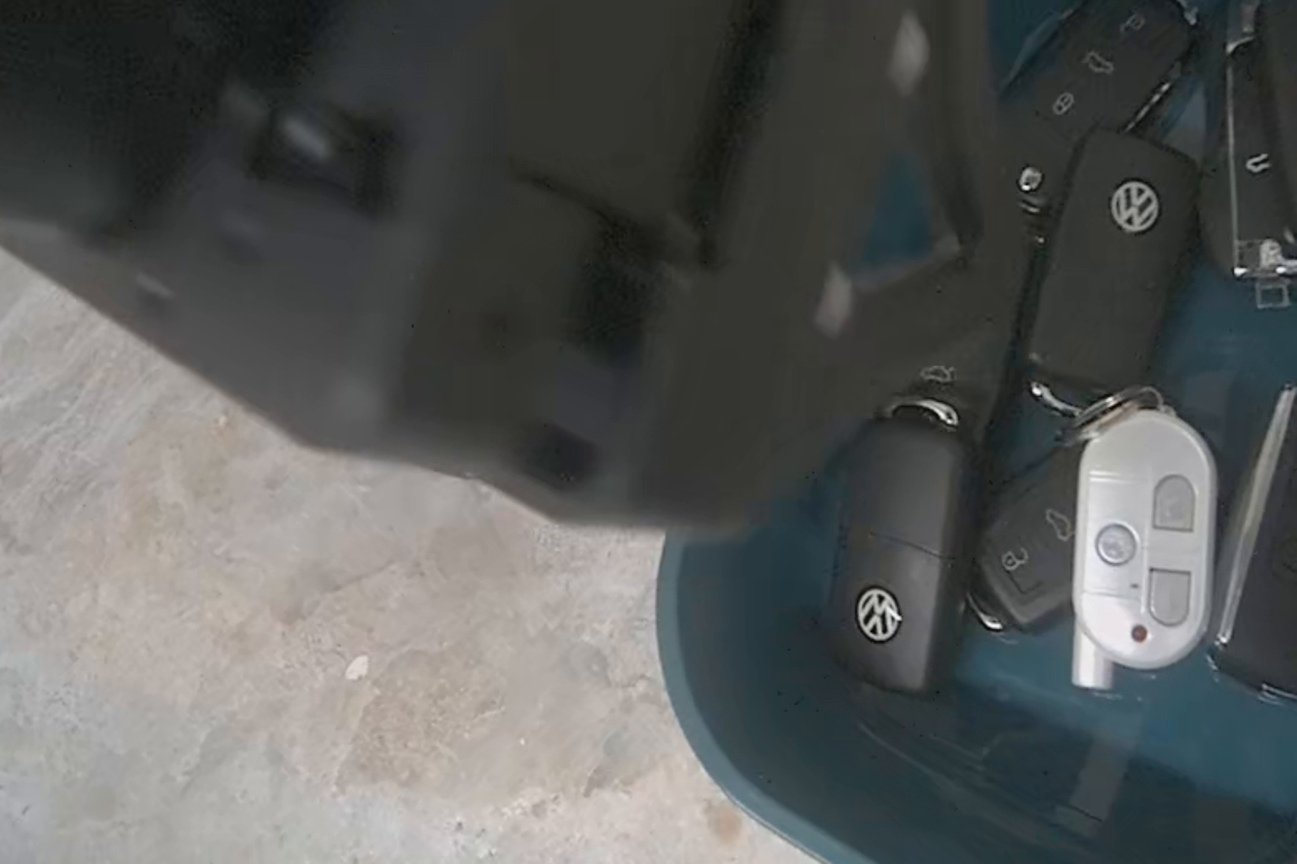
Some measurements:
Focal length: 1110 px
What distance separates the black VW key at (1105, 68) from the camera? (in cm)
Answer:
Approx. 30.6 centimeters.
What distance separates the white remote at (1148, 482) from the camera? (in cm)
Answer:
Approx. 25.9 centimeters.
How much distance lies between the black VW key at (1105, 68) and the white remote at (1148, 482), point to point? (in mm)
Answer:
Approx. 111 millimeters.
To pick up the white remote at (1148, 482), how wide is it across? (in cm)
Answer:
Approx. 3.1 centimeters.
